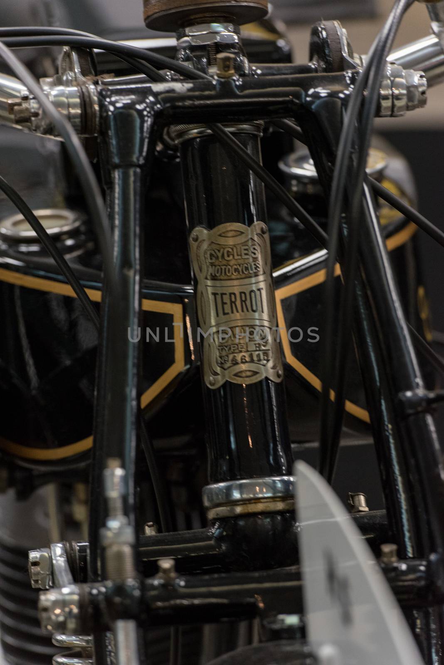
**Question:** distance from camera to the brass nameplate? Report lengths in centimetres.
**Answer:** 67.1

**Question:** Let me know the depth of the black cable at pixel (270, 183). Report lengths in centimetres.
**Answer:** 68.5

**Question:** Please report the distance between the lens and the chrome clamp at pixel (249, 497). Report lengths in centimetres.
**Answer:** 64.8

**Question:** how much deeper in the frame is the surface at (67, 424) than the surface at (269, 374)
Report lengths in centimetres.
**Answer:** 24.7

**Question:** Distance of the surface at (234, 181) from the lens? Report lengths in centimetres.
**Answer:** 68.8

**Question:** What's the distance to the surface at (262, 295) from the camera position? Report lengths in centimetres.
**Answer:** 67.5

